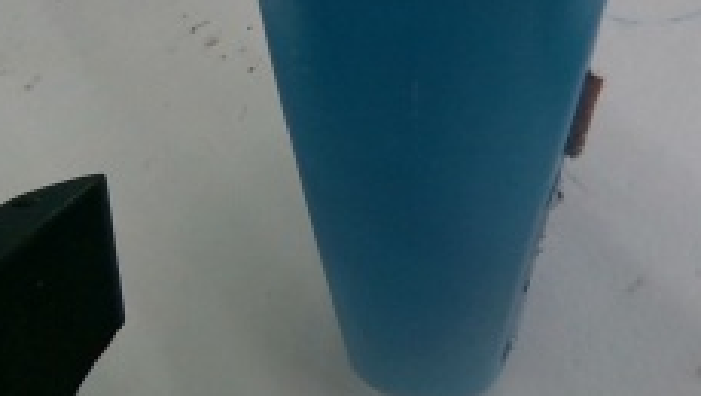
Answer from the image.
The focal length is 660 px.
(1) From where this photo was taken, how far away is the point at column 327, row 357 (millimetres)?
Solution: 185 mm.
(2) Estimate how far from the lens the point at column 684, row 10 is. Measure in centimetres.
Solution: Depth: 24.0 cm.
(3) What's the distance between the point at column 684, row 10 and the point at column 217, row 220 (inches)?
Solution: Just about 7.3 in.
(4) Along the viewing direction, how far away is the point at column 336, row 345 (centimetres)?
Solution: The point at column 336, row 345 sits about 18.7 cm away.
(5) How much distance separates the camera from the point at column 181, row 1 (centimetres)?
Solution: Roughly 26.6 cm.
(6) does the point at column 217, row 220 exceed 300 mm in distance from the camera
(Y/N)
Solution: N.
